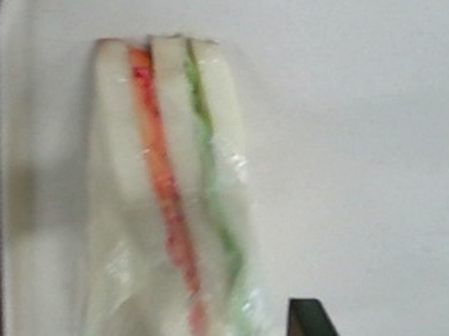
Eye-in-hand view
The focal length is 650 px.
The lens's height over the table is 0.247 m.
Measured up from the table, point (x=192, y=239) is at 0.040 m.
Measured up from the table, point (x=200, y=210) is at 0.032 m.
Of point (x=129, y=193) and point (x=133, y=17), point (x=133, y=17) is lower.
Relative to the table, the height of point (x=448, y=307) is 0.000 m.
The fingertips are 0.108 m off the table.
